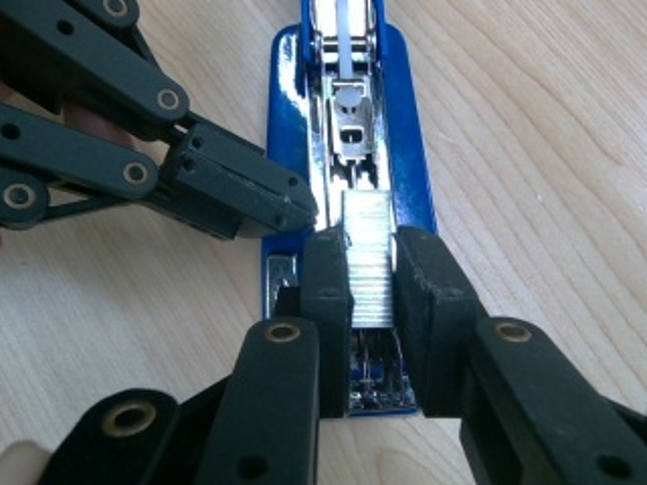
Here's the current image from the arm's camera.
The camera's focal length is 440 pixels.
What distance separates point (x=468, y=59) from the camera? 167 millimetres.
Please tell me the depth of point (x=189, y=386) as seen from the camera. 140 millimetres.
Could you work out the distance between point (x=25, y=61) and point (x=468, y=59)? 143 millimetres.
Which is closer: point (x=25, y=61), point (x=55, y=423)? Point (x=25, y=61).
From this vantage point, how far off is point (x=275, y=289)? 121 millimetres.
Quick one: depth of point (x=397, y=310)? 93 millimetres.
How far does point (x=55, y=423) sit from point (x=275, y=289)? 83 millimetres.
